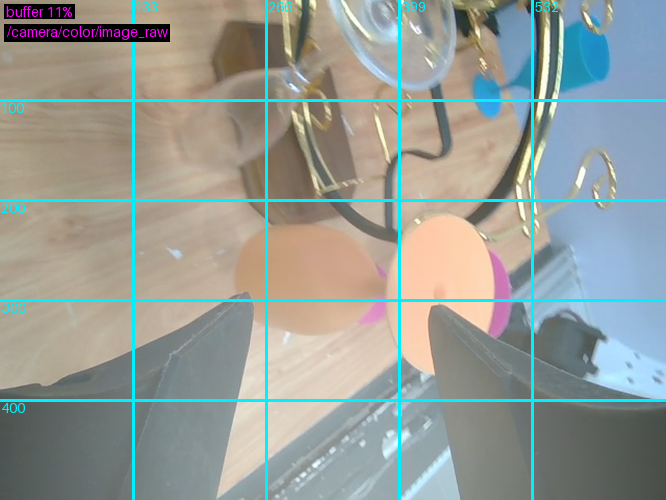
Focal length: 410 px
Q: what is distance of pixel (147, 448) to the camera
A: approximately 7.0 centimeters
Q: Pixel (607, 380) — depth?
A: approximately 47.4 centimeters
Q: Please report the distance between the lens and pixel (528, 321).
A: approximately 65.9 centimeters
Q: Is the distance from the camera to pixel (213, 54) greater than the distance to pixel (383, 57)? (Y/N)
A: Y
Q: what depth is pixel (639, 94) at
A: approximately 61.8 centimeters
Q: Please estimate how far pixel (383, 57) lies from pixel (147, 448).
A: approximately 15.2 centimeters
